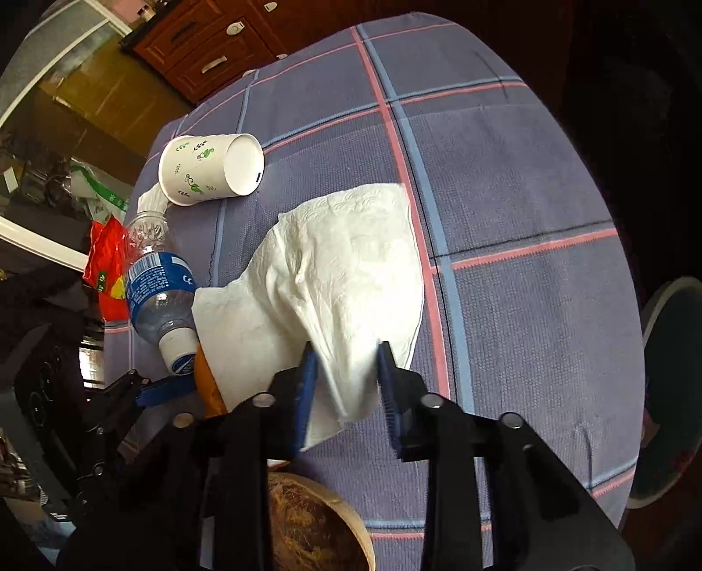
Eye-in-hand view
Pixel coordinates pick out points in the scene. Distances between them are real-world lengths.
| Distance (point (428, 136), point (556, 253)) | 11.8 centimetres |
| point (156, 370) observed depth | 21.4 centimetres |
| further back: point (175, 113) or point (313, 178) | point (175, 113) |
